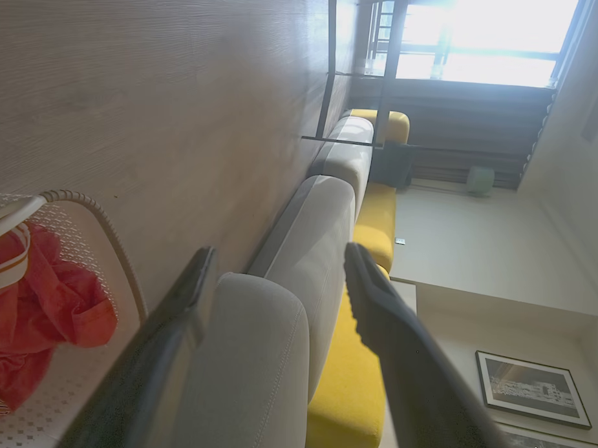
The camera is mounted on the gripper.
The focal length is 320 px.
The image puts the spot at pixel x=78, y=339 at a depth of 0.4 meters.
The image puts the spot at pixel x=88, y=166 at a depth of 0.5 meters.
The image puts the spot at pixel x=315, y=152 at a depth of 2.0 meters.
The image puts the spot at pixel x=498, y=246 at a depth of 2.9 meters.
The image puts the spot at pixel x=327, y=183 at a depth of 1.7 meters.
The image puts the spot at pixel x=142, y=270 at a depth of 0.7 meters.
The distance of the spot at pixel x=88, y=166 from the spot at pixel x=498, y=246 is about 3.2 meters.
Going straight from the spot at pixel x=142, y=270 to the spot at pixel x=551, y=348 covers 3.0 meters.
